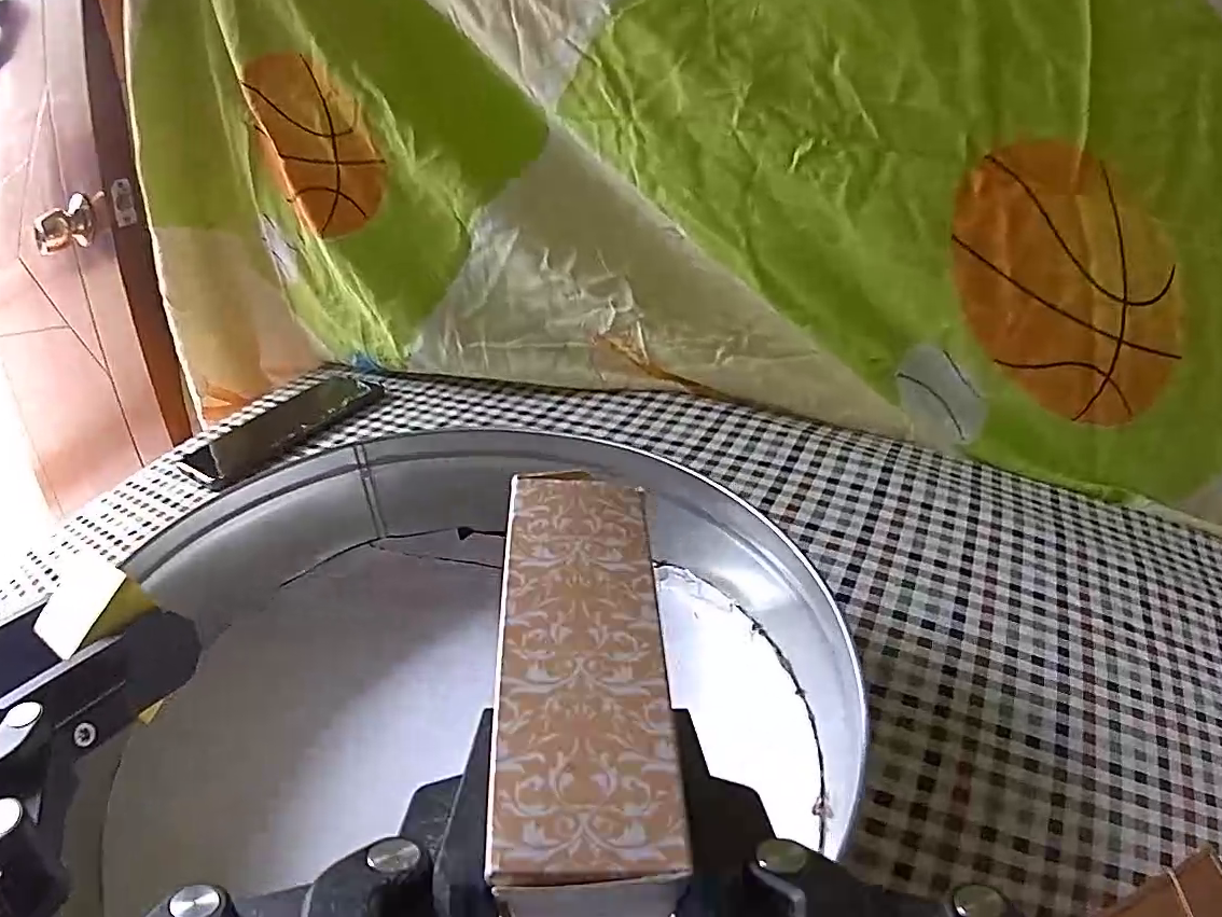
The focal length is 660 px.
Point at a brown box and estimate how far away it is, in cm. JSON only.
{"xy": [586, 801], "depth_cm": 7.8}
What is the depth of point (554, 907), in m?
0.076
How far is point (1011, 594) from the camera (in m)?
0.275
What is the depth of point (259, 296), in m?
0.542
